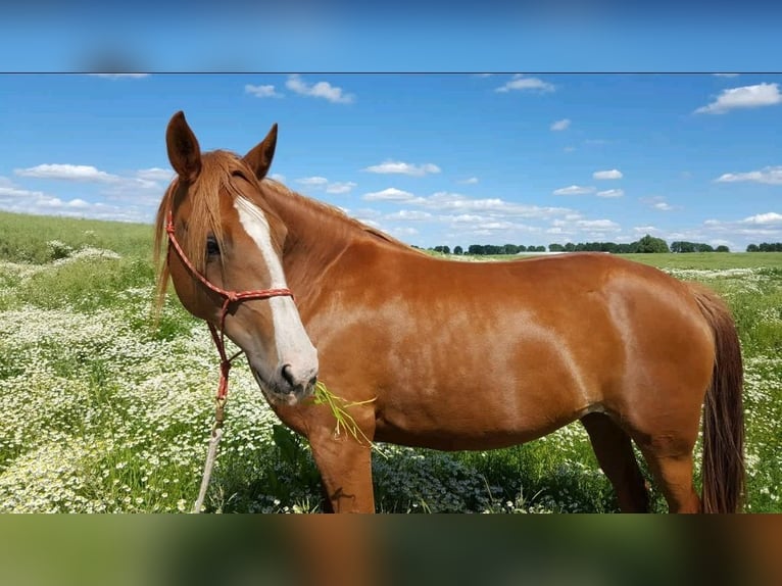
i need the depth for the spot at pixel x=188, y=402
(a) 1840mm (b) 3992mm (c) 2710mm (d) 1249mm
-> (c)
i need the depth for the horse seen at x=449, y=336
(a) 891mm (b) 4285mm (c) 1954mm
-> (c)
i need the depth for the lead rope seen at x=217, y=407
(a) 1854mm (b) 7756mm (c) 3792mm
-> (a)
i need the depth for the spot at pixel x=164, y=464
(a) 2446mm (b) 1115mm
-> (a)
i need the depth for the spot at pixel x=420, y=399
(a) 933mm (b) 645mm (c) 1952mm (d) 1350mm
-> (c)
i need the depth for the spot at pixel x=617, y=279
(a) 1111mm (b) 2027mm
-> (b)
